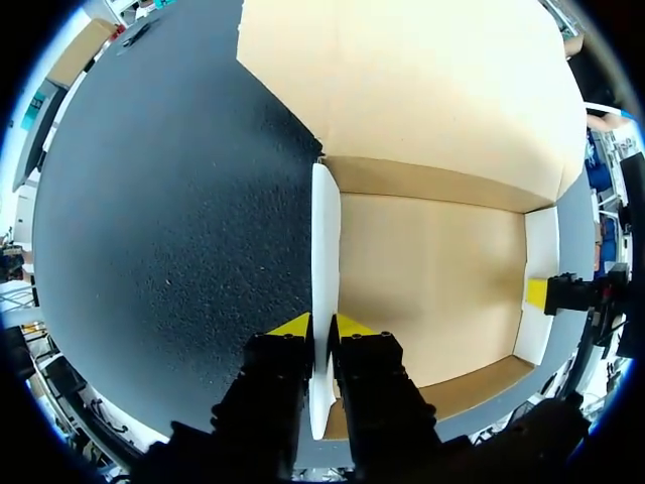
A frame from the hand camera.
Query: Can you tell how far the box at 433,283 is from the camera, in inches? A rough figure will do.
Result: around 5 in
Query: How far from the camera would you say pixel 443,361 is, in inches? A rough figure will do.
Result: around 4 in
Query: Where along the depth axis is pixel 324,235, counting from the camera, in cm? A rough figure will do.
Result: around 10 cm
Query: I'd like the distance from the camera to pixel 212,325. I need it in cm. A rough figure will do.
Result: around 11 cm
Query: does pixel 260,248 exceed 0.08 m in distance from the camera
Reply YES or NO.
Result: YES
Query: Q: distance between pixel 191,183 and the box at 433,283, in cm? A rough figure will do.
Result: around 16 cm
